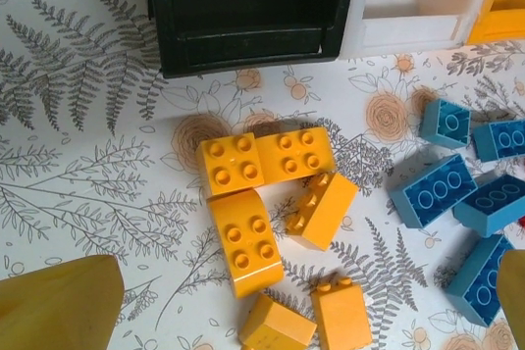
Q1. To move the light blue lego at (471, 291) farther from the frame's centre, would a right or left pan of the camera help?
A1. left

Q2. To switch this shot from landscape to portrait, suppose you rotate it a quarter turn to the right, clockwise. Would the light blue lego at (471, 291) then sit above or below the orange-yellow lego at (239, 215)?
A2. below

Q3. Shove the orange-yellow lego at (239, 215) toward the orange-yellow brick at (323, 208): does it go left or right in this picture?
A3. right

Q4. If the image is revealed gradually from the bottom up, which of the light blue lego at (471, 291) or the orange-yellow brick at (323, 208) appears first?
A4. the light blue lego

